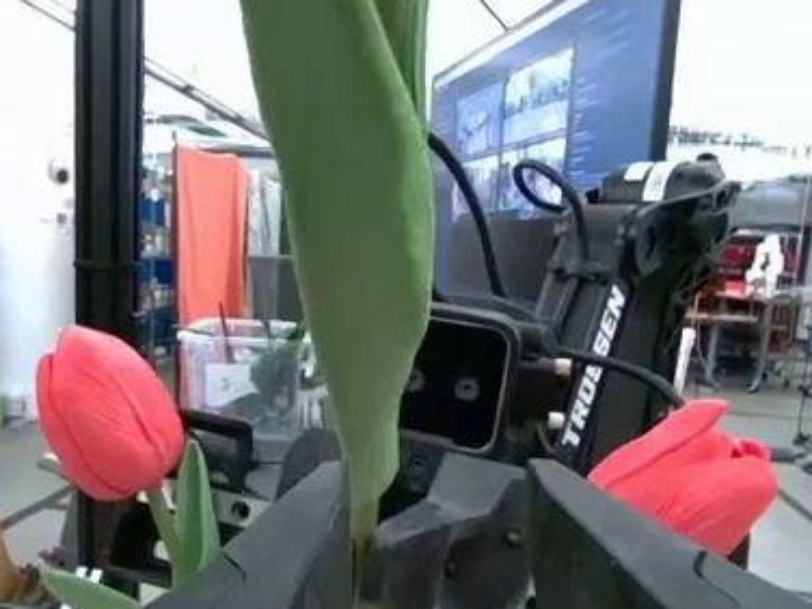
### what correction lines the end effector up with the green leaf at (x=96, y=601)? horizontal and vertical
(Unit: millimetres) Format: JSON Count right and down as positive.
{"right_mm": -83, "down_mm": 64}

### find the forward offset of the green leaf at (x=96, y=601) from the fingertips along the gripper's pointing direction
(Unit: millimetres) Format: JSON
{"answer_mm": 54}

